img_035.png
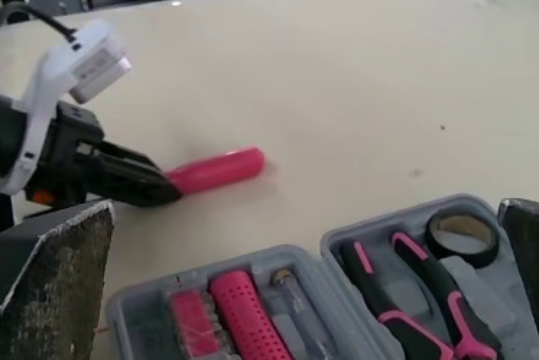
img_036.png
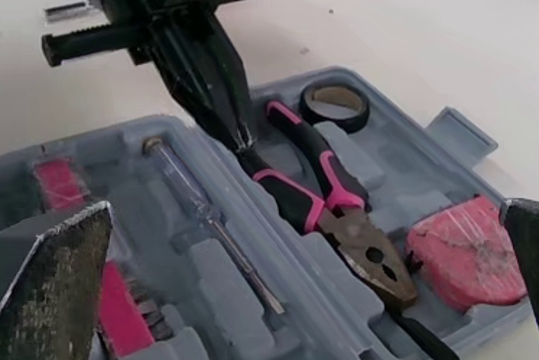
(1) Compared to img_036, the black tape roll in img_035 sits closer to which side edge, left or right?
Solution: right
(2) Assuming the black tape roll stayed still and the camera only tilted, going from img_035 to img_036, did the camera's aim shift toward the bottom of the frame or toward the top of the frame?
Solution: toward the bottom of the frame
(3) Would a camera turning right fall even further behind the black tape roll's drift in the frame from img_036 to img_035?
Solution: no
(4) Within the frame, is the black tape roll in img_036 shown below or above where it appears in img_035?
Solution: above
